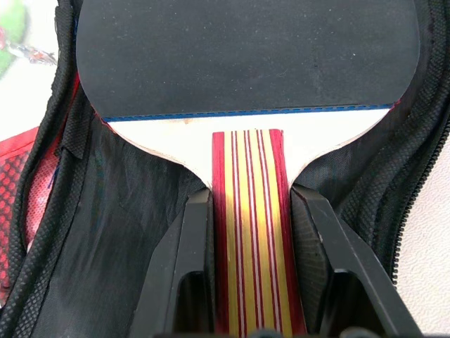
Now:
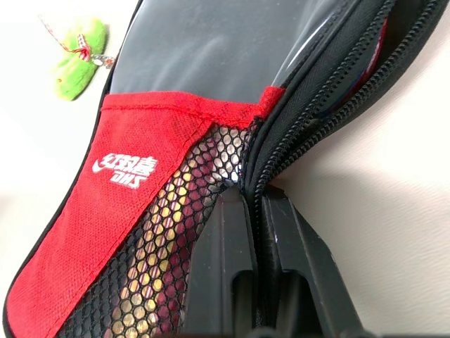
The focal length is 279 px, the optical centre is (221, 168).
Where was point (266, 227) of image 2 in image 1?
on the gripper
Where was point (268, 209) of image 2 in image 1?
on the gripper
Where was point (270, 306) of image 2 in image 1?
on the gripper
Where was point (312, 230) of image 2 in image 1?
on the gripper
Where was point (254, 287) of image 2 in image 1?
on the gripper
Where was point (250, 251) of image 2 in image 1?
on the gripper
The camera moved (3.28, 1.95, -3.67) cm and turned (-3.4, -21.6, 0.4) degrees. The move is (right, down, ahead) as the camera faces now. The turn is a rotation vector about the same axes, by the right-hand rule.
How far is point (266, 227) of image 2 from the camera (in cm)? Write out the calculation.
In image 1: it moves with the camera, so can't triangulate
Depth by eye ≈ 7.0 cm
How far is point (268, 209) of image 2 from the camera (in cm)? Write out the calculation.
In image 1: it moves with the camera, so can't triangulate
Depth by eye ≈ 7.4 cm
